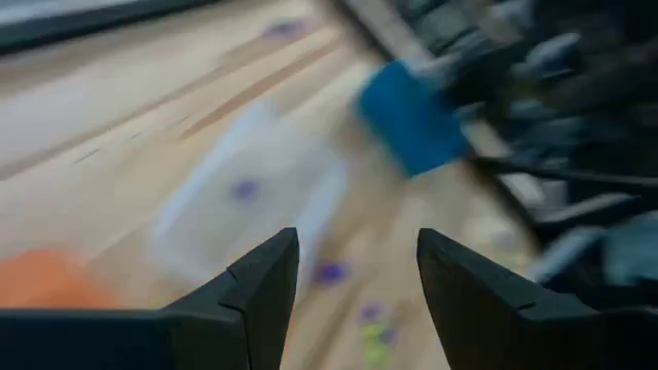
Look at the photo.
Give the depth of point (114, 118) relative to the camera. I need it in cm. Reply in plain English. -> That's 32 centimeters.
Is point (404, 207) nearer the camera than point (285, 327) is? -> No.
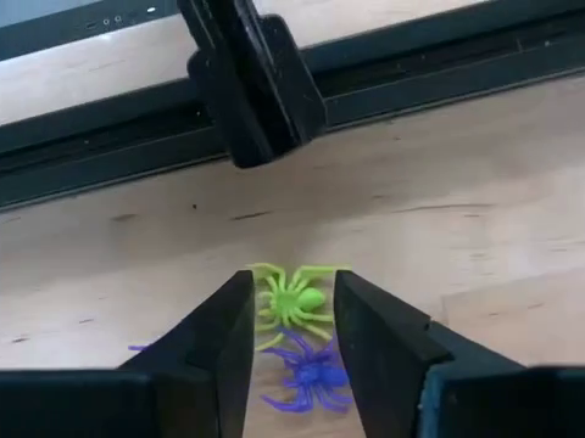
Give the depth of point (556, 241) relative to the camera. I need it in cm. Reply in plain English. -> That's 12 centimeters.
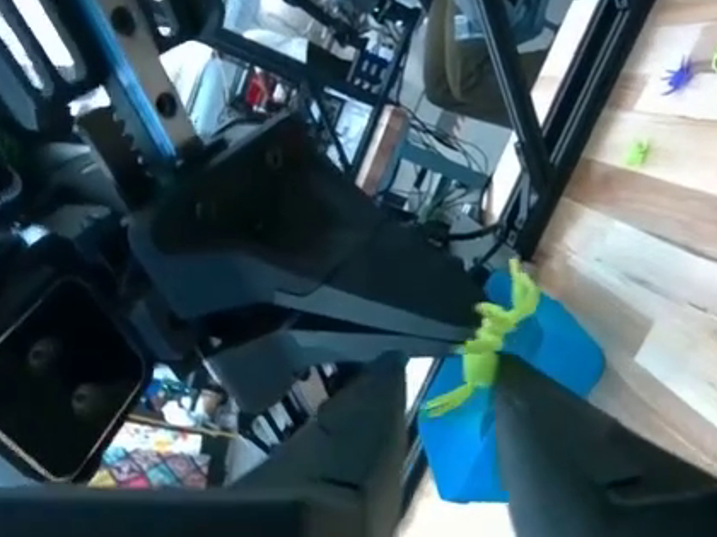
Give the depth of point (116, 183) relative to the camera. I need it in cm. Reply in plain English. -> That's 14 centimeters.
